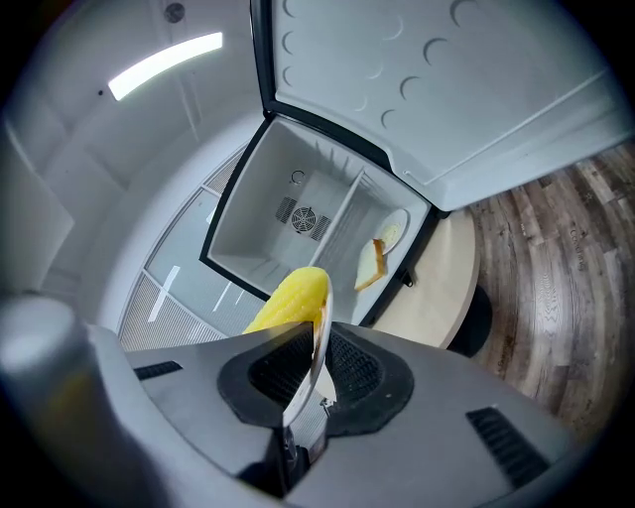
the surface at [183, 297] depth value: 1050 mm
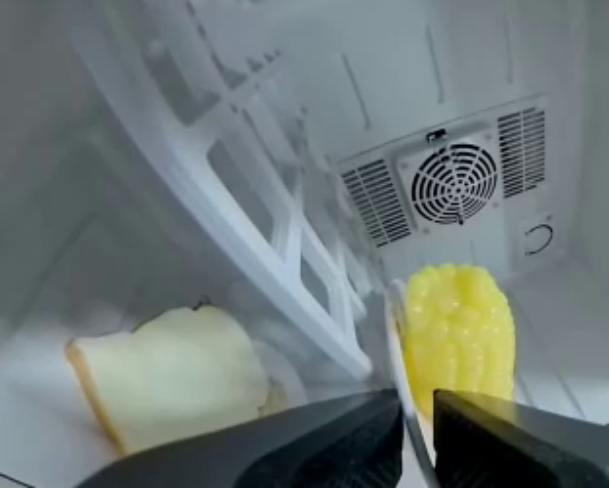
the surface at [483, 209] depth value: 238 mm
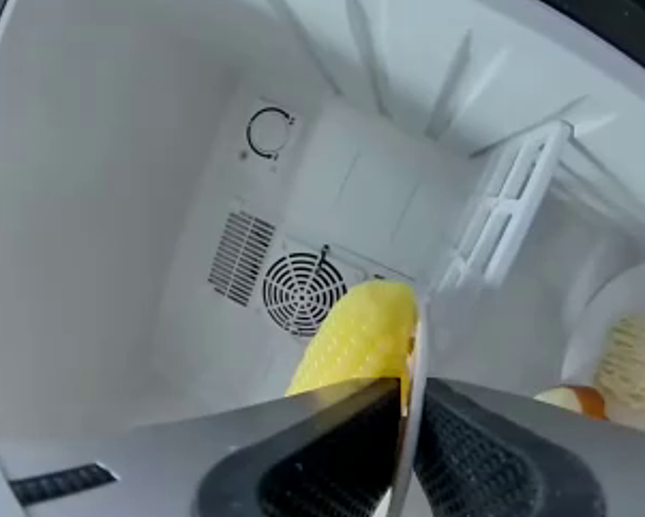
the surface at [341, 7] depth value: 94 mm
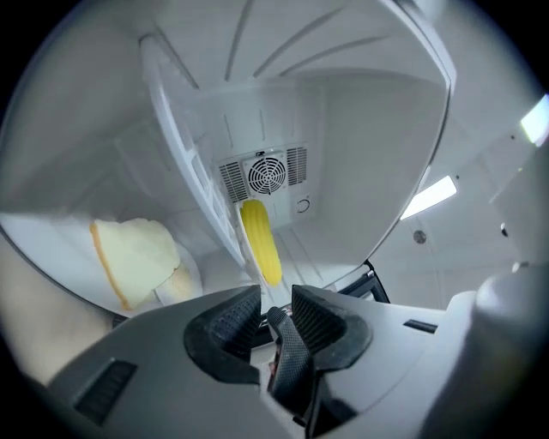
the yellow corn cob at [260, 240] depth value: 197 mm
